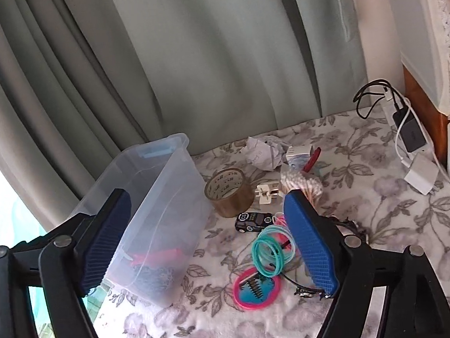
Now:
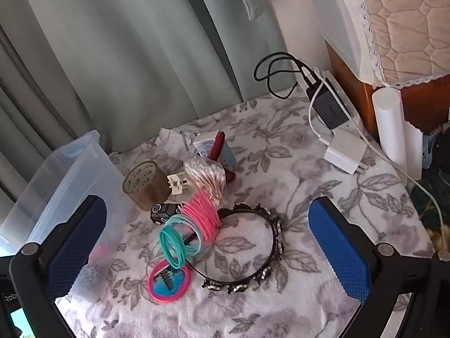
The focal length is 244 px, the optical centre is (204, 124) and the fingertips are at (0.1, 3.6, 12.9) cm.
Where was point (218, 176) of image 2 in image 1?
[315, 190]
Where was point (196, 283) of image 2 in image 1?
[286, 291]
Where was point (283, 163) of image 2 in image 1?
[366, 180]
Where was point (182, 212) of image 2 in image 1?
[278, 222]
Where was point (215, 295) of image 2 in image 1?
[305, 301]
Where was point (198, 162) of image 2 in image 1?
[295, 175]
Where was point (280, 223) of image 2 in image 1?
[367, 236]
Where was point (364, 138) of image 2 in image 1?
[437, 163]
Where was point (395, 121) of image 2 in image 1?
out of view
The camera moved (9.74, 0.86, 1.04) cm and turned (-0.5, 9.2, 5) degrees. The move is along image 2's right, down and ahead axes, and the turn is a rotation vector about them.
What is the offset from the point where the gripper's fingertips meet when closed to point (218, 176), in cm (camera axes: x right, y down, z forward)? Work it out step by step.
In image 1: (315, 190)
Lens distortion: too large to triangulate
Estimated depth: about 33.2 cm
Right of the camera = (x - centre x) * depth / focal length = (218 - 204) * 33.2 / 244 = 1.9 cm
Down from the camera = (y - centre y) * depth / focal length = (176 - 124) * 33.2 / 244 = 7.1 cm
Offset = (right, down, depth) - fingertips = (1.9, 7.1, 33.2) - (0.1, 3.6, 12.9) = (1.8, 3.5, 20.3) cm
Is that point where the fingertips would close? no
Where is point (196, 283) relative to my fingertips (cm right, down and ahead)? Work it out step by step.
In image 1: (286, 291)
Lens distortion: too large to triangulate
Estimated depth: about 26.8 cm
Right of the camera: about -1.1 cm
Down from the camera: about 20.7 cm
Offset = (right, down, depth) - fingertips = (-1.1, 20.7, 26.8) - (0.1, 3.6, 12.9) = (-1.2, 17.1, 13.9) cm
Is that point where the fingertips would close? no
